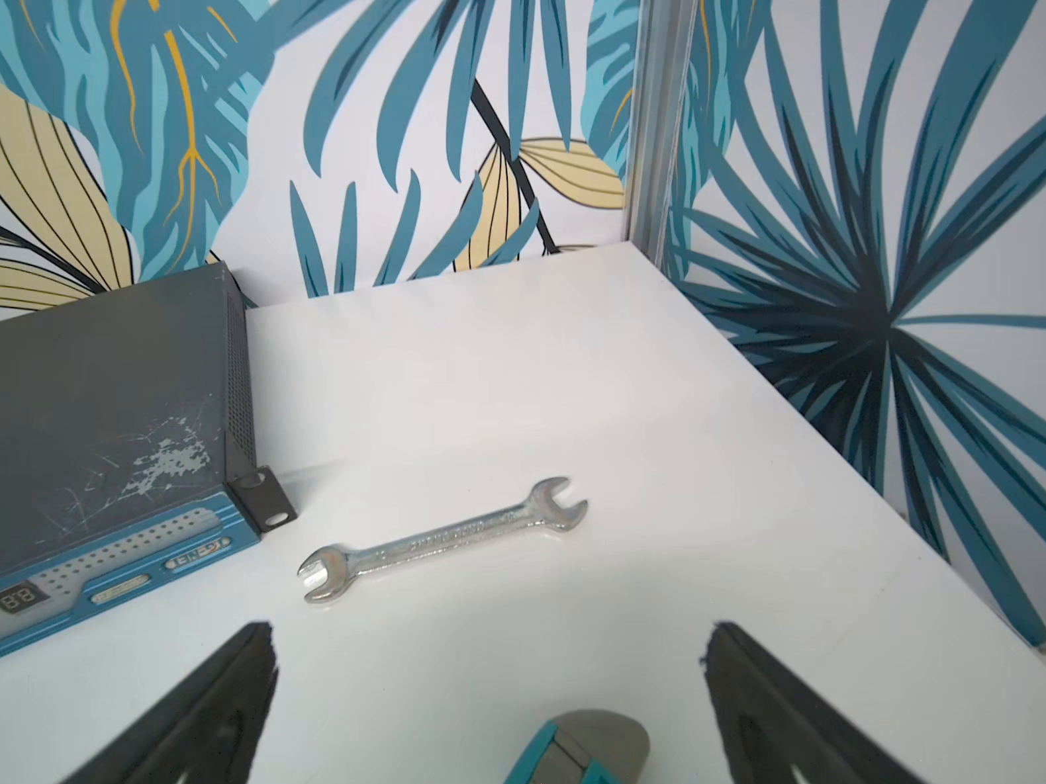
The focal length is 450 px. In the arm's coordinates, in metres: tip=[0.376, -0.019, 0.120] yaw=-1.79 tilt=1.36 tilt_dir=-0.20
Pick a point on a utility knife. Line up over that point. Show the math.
Utility knife: pixel (578, 753)
Spot straight below the gripper: (519, 776)
Gap right in the image ≈ 0.020 m
Gap up in the image ≈ 0.006 m
Image right, in the arm's axes = (cos(yaw), sin(yaw)) = (cos(-1.79), sin(-1.79)) = (-0.217, -0.976)
Image up, in the arm's axes = (-sin(yaw), cos(yaw)) = (0.976, -0.217)
Move = gap right × image right + gap up × image up = 0.020 × (-0.217, -0.976) + 0.006 × (0.976, -0.217) = (0.002, -0.021) m
Goal = tip + move = (0.376, -0.019) + (0.002, -0.021) = (0.378, -0.040) m
Distance to move = √(0.002² + (-0.021)²) = 0.021 m
Lined up before moving (within 0.02 m)? 0.021 ≥ 0.02, so no
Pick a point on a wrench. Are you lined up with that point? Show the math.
Wrench: pixel (444, 539)
Spot straight below the gripper: (519, 776)
Gap right in the image ≈ -0.036 m
Gap up in the image ≈ 0.097 m
Image right, in the arm's axes = (cos(yaw), sin(yaw)) = (cos(-1.79), sin(-1.79)) = (-0.217, -0.976)
Image up, in the arm's axes = (-sin(yaw), cos(yaw)) = (0.976, -0.217)
Move = gap right × image right + gap up × image up = -0.036 × (-0.217, -0.976) + 0.097 × (0.976, -0.217) = (0.102, 0.014) m
Goal = tip + move = (0.376, -0.019) + (0.102, 0.014) = (0.478, -0.005) m
Distance to move = √(0.102² + 0.014²) = 0.103 m
Lined up (within 0.02 m)? 0.103 ≥ 0.02, so no
